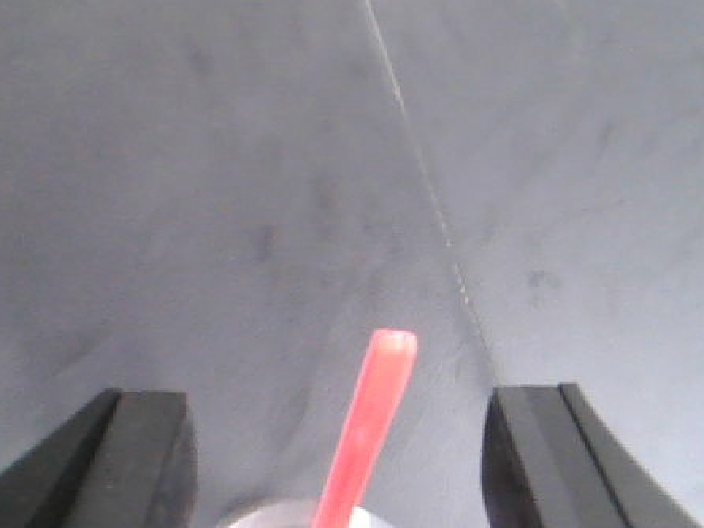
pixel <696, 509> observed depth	24.3 cm
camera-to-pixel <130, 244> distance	23.4 cm
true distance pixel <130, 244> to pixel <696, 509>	18.9 cm
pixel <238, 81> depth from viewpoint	25.1 cm
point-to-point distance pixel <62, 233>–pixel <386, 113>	10.8 cm
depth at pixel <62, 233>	23.1 cm
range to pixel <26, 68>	24.1 cm
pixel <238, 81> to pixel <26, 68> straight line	6.5 cm
